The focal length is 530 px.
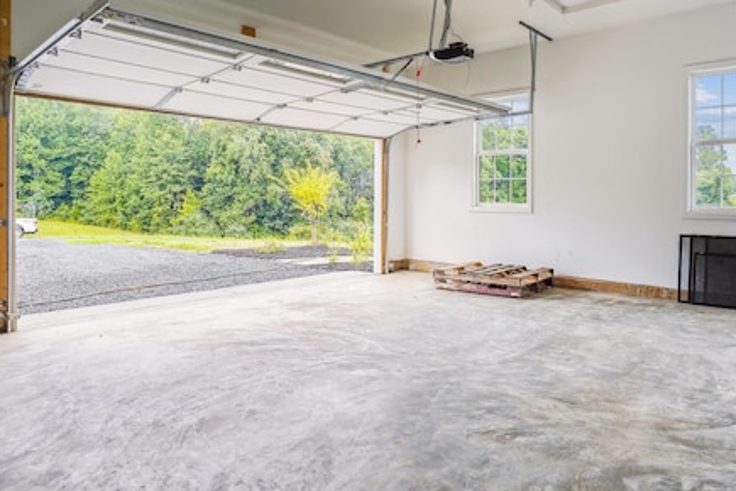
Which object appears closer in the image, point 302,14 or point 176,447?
point 176,447

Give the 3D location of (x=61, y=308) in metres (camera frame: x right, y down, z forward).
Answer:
(-3.51, 0.72, 6.21)

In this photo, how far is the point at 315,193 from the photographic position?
13.1 m

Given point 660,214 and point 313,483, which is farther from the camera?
point 660,214

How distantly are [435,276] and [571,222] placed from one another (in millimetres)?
2075

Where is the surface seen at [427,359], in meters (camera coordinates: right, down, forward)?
(0.46, 0.88, 4.11)

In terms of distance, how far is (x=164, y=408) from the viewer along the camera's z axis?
3149 mm

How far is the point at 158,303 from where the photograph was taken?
20.9 ft

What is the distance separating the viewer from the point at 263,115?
6963 millimetres

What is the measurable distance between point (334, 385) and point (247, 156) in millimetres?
12458

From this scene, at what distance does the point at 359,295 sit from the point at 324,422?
4.08m

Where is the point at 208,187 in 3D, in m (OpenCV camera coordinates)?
(-4.46, -1.66, 14.95)

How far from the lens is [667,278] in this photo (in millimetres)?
6612

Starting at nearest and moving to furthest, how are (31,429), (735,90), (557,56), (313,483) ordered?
(313,483) → (31,429) → (735,90) → (557,56)

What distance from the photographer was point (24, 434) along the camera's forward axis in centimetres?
280

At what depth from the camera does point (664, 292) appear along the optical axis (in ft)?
21.8

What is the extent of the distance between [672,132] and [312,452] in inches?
244

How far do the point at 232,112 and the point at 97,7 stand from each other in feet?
10.6

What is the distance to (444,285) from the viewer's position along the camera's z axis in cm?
751

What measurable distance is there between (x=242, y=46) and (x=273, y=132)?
443 inches

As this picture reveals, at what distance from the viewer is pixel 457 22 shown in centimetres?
694

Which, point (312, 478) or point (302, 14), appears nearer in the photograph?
point (312, 478)

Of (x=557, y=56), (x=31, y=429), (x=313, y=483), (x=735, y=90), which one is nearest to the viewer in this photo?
(x=313, y=483)
